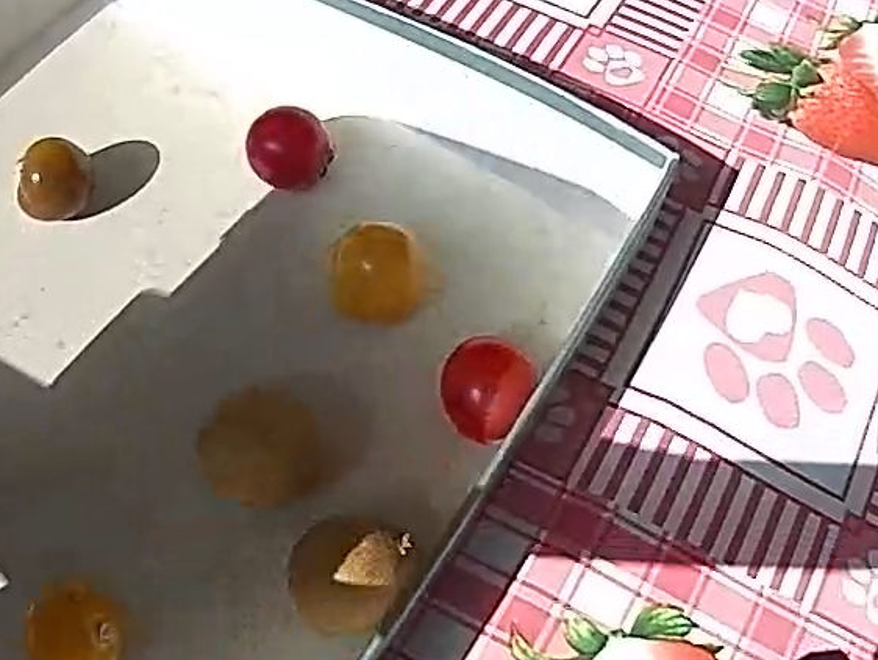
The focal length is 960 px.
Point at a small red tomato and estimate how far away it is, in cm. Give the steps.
Pixel: (489, 376)
Opposite edges: (453, 426), (513, 346)
Apparent size = √((513 - 453)² + (426 - 346)²) = 100 px
Actual size ≈ 2.2 cm
Distance = focal length · actual size / apparent size = 960 · 2.2 / 100 = 21.1 cm
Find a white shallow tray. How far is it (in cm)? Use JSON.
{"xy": [74, 355], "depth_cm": 23.2}
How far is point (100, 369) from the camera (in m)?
0.230
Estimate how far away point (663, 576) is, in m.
0.207
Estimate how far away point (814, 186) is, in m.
0.258
